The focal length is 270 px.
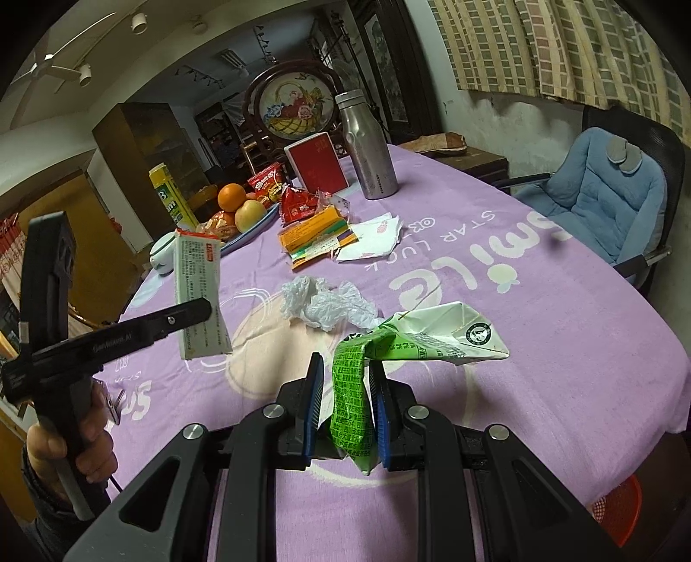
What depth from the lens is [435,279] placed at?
0.273m

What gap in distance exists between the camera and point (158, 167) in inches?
22.32

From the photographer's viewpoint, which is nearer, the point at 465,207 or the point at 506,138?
the point at 465,207

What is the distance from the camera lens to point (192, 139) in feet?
11.321

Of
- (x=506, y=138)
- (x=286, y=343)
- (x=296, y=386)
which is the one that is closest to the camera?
(x=296, y=386)

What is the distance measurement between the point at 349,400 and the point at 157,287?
0.746m

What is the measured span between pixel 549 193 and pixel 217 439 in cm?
101.4

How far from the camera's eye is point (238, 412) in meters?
0.233

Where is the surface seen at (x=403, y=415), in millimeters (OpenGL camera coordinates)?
(19, -40, -80)

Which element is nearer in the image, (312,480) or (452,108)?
(312,480)

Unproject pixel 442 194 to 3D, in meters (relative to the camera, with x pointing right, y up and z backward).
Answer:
(0.161, 0.168, -0.405)

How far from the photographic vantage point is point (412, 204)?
1.366 feet

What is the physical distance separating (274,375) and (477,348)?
0.678 feet

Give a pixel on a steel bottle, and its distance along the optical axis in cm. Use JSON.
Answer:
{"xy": [366, 147], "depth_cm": 41.7}

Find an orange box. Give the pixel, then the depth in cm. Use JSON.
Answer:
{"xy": [313, 225], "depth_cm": 38.5}

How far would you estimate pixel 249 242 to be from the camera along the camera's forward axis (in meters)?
0.553

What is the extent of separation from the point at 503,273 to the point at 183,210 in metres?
0.812

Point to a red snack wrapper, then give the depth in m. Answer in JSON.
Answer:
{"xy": [298, 202], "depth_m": 0.522}

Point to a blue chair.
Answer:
(604, 190)

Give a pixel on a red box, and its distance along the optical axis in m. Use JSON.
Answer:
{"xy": [318, 162], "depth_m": 0.531}

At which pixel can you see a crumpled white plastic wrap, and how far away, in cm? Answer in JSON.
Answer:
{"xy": [328, 303], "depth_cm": 26.7}

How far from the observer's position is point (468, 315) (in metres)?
0.112

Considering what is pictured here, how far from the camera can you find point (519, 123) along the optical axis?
0.847m
